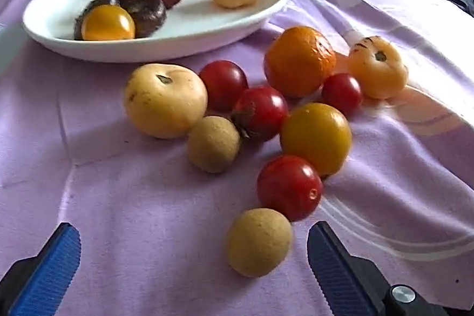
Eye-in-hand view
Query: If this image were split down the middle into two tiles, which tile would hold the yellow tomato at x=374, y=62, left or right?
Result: Right
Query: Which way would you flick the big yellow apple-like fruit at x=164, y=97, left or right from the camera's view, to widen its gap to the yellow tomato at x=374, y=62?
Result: Left
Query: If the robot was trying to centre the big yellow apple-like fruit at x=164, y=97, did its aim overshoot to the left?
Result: No
